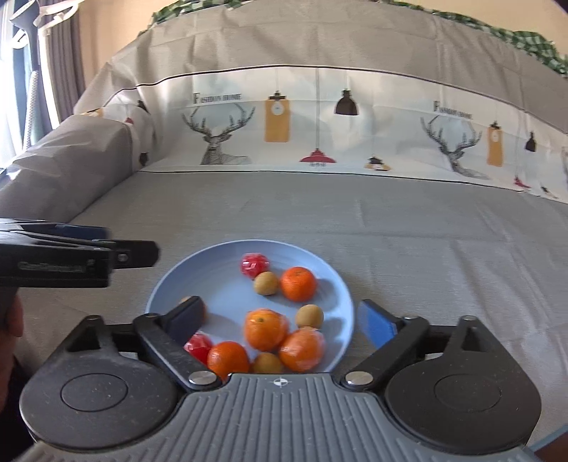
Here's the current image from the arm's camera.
Camera distance of the light blue plate (cm)? Reply in plain English. It's 29.9 cm away.
How wide is the orange located at (265,329), so I know how far to open the claw (cm)? Reply in plain English. About 3.6 cm across.
Compute the depth of the orange located at (265,329) in camera coordinates. [cm] Reply in plain English. 20.5 cm from the camera.
The red fruit located at (253,263) is how far from the camera (cm)? Reply in plain English. Roughly 28.8 cm from the viewpoint.
